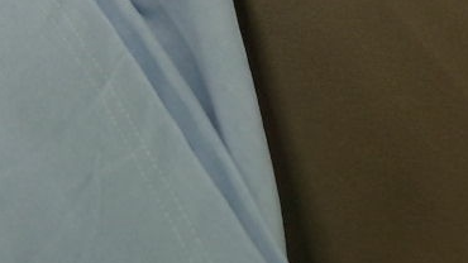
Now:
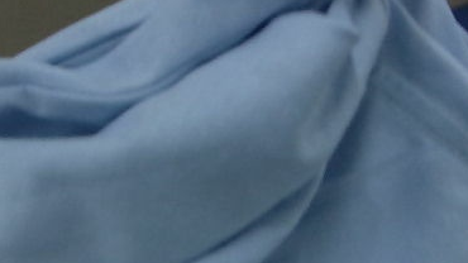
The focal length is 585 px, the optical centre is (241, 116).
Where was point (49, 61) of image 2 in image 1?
out of view
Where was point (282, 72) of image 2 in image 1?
out of view
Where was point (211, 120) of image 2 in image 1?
out of view
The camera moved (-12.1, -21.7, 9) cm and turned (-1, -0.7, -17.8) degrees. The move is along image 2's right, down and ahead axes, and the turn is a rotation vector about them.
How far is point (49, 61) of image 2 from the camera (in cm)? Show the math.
In image 1: out of view, so can't triangulate
Estimated depth ≈ 18.4 cm
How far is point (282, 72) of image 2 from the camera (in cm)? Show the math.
In image 1: out of view, so can't triangulate
Estimated depth ≈ 16.6 cm
